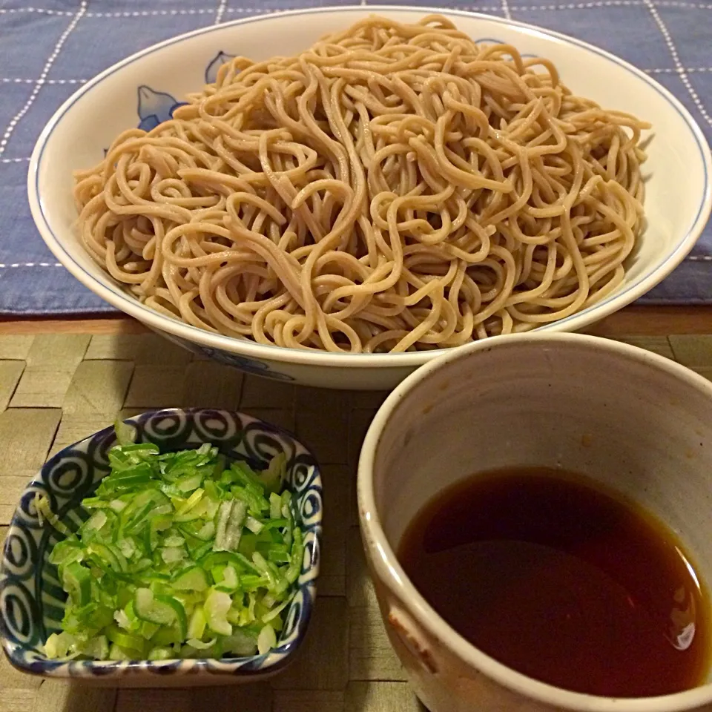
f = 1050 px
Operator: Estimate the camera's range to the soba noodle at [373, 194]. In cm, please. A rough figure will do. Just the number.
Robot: 32
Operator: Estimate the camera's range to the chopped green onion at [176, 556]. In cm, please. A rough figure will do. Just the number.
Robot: 27
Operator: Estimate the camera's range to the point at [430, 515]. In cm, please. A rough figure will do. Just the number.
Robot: 27
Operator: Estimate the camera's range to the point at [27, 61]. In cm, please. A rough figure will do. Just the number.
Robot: 47
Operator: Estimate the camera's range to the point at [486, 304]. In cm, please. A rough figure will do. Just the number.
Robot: 32
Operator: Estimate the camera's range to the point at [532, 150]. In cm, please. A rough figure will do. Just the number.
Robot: 33
